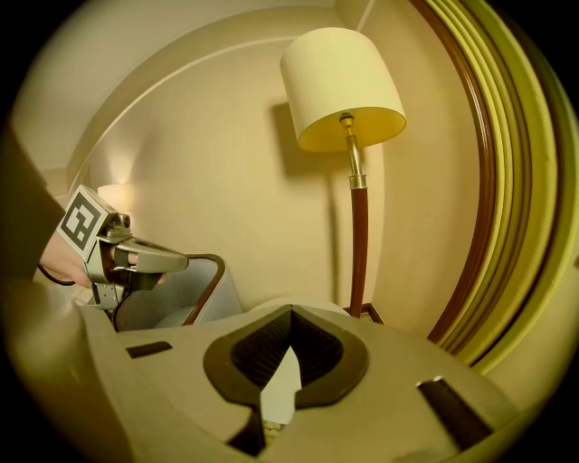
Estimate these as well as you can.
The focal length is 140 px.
The spot at [382, 185] is how far from the camera?
[A] 34.1 cm [B] 15.8 cm [C] 73.5 cm
[C] 73.5 cm
Checking: how far is the spot at [391, 170] from my camera right now?
[A] 63.8 cm [B] 119.6 cm
[A] 63.8 cm
Find the distance between the spot at [200, 279] and the camera.
[A] 132.6 cm [B] 220.0 cm [C] 365.1 cm [D] 79.9 cm
[D] 79.9 cm
Let me know the depth of the spot at [325, 187].
[A] 137.2 cm [B] 74.9 cm
[B] 74.9 cm
What's the depth of the spot at [251, 171] in this frame?
[A] 113.8 cm [B] 71.5 cm
[B] 71.5 cm
In this picture, how far from the camera is the spot at [379, 290]?
[A] 178.9 cm [B] 88.8 cm
[B] 88.8 cm
please estimate depth for the spot at [325, 266]
[A] 191.9 cm [B] 90.5 cm
[B] 90.5 cm
